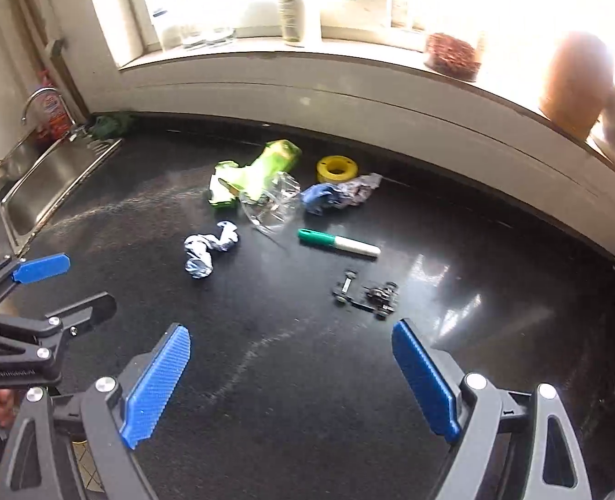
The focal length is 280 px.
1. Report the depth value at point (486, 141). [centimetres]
about 29.0 centimetres
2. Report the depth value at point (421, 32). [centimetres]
about 29.0 centimetres
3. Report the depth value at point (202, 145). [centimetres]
about 49.3 centimetres
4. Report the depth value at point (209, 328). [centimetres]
about 28.9 centimetres
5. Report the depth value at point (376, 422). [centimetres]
about 22.6 centimetres
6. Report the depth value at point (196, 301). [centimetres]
about 30.8 centimetres
